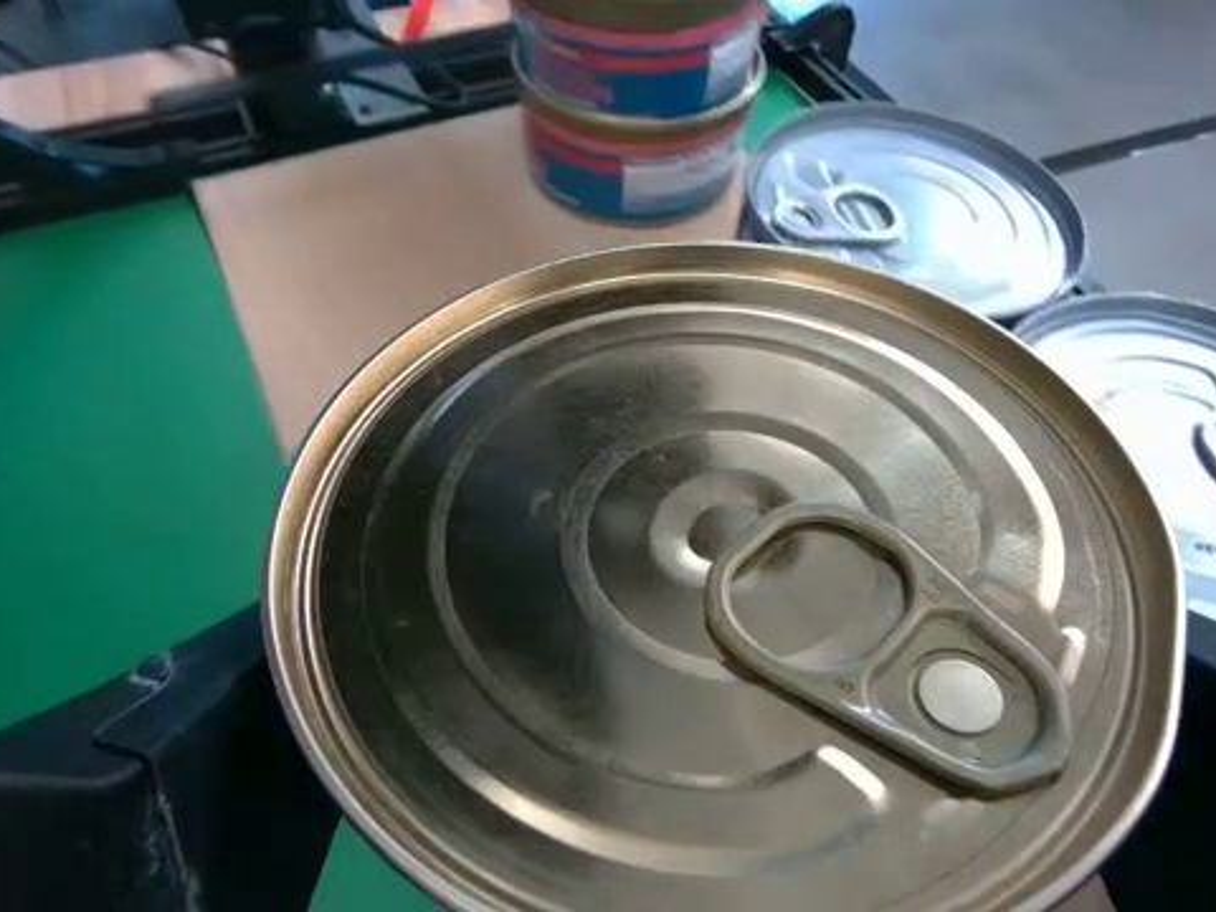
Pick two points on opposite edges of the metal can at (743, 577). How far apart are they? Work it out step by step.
Real size ≈ 8.6 cm
Endpoints: (267, 577), (1179, 577)
Size in pixels = 1179 - 267 = 912 px
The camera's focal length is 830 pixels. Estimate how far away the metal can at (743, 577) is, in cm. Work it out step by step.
Distance = focal length * real size / size in pixels = 830 * 8.6 / 912 = 7.8 cm
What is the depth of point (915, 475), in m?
0.087
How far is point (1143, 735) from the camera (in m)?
0.069
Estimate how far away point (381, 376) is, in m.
0.091
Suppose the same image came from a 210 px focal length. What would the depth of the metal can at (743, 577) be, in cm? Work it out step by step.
Distance = focal length * real size / size in pixels = 210 * 8.6 / 912 = 2.0 cm
